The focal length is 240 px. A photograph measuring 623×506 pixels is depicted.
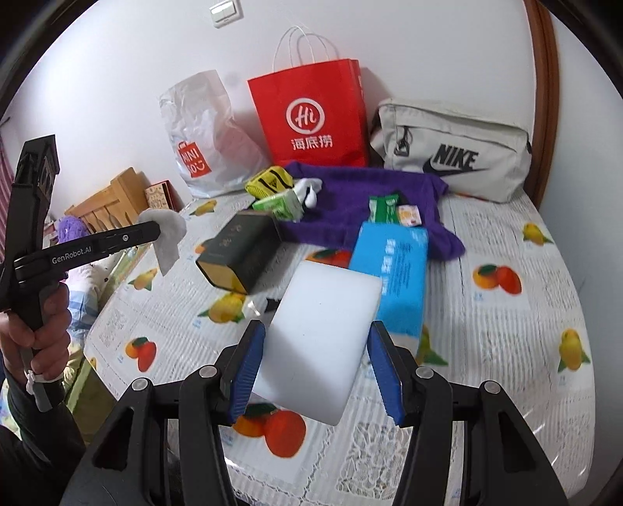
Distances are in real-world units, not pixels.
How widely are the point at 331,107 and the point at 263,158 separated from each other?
224 millimetres

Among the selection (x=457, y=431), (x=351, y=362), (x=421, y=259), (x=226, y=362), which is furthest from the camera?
(x=421, y=259)

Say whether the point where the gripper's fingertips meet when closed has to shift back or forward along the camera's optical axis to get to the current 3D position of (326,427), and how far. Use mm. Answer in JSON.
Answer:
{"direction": "forward", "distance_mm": 67}

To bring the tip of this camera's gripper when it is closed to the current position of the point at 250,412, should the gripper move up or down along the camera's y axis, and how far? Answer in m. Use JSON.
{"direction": "down", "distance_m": 0.122}

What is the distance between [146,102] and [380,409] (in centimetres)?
106.6

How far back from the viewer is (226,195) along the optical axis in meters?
0.584

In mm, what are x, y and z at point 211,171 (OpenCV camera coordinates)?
(-253, -225, 505)

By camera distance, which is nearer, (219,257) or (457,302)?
(457,302)

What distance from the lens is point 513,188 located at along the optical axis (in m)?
0.357

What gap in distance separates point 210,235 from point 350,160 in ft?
1.138

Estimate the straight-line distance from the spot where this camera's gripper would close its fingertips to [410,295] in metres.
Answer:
0.128

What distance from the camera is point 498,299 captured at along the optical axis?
0.812 feet

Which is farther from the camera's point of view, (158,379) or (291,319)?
(158,379)

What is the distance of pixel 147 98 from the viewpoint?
542mm

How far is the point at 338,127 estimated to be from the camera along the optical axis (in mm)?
449

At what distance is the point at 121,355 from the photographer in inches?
11.17

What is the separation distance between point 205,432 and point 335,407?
2.65 inches

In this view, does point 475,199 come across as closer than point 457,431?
No

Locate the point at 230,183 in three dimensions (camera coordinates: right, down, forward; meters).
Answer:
(-0.213, -0.202, 0.543)

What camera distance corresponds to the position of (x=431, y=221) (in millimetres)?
328

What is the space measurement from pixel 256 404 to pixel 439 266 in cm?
29.2

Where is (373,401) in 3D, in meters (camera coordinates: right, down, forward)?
(0.056, 0.136, 0.206)

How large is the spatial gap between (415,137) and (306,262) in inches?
16.22

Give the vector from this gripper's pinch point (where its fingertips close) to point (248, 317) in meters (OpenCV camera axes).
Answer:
(-0.093, 0.035, 0.178)

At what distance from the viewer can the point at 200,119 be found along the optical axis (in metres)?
0.416

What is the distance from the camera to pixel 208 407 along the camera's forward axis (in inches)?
2.33

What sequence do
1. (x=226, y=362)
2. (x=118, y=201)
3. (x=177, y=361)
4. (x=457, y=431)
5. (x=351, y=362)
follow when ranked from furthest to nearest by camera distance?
(x=118, y=201) > (x=177, y=361) > (x=457, y=431) > (x=351, y=362) > (x=226, y=362)
